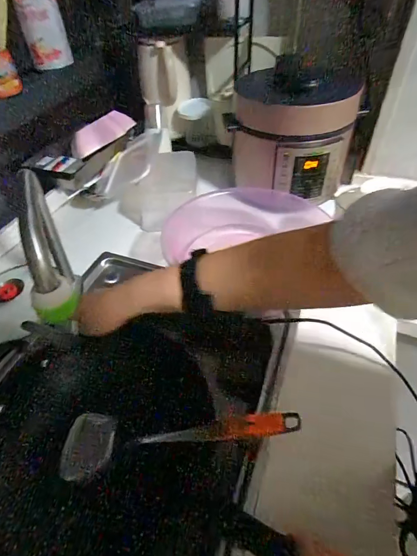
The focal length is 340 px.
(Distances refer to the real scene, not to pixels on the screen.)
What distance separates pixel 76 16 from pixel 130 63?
0.16 meters

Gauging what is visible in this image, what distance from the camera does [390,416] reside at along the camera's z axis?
52.5 centimetres

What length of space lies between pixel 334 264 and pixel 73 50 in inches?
33.98

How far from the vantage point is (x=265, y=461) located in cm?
51.1

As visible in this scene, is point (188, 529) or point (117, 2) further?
point (117, 2)

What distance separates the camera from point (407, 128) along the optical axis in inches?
28.88

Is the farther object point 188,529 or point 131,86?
point 131,86

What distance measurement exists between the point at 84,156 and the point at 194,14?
0.43 meters

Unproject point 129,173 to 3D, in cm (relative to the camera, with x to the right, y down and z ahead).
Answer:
(-19.8, -26.4, 80.6)

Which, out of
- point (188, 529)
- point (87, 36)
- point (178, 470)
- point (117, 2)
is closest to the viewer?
point (188, 529)

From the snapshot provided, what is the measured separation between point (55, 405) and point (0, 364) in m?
0.12

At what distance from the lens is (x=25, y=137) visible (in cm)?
77.8

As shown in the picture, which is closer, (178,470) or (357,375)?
(178,470)

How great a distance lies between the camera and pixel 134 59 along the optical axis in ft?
2.78

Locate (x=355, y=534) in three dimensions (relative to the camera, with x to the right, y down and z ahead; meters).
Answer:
(0.171, 0.299, 0.446)

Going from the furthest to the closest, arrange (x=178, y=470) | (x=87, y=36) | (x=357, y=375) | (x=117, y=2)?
(x=87, y=36) > (x=117, y=2) > (x=357, y=375) > (x=178, y=470)

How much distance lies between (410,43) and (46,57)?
2.596 ft

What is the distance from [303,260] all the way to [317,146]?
458 millimetres

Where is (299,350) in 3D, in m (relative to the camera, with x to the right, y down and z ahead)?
(0.147, 0.115, 0.580)

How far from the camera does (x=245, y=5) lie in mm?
735

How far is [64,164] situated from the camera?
0.81 metres

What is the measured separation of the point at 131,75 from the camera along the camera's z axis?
0.88 m

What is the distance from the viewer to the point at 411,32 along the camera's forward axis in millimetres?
575
